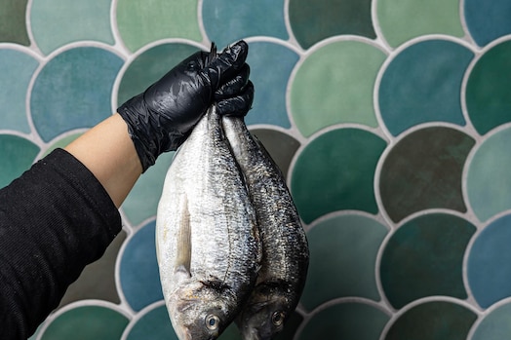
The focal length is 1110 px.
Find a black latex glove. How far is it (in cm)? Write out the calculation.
Location: (187, 100)
Endpoints: (132, 137), (247, 54)
Size in the image = sqrt((247 - 132)**2 + (137 - 54)**2) = 142 px
True size ~ 14.5 cm
Depth = focal length * true size / size in the image = 1110 * 14.5 / 142 = 113.3 cm
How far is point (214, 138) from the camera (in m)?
1.096
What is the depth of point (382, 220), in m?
1.473
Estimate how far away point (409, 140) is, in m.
1.472
